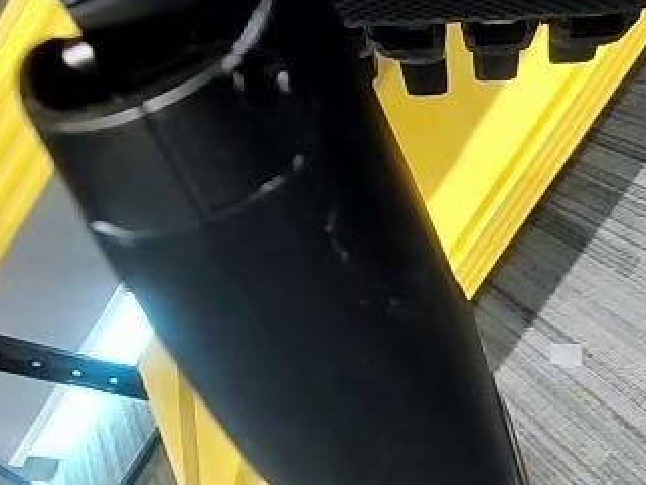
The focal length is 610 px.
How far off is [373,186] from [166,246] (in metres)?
0.022

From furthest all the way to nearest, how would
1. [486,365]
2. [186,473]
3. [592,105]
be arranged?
[186,473]
[592,105]
[486,365]

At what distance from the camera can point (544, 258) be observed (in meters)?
0.748

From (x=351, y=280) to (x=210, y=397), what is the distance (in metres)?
0.023

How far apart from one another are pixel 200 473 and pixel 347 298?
77.1cm

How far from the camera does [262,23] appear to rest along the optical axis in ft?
0.186

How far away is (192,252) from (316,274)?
0.013 metres

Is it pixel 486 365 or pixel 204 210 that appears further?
pixel 486 365

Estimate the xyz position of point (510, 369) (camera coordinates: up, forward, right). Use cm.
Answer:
(-15.9, 73.6, 23.3)

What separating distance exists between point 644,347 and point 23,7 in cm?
61.7

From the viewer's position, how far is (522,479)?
3.52 inches

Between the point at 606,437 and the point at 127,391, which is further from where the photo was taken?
the point at 127,391

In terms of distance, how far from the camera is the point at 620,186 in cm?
69.7

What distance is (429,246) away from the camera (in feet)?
0.243

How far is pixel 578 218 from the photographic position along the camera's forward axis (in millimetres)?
730

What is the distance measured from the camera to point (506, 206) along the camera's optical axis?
1.760 feet

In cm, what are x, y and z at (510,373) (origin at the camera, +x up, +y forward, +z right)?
(-16.4, 73.4, 23.3)

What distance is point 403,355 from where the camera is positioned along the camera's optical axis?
7.1 centimetres

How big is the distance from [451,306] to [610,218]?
70.2cm

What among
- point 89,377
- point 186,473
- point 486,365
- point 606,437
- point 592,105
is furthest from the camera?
point 89,377

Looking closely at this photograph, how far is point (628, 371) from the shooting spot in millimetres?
617

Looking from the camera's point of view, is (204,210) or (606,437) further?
(606,437)

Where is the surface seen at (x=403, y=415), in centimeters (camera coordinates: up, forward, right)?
(-2.1, 7.3, 1.0)
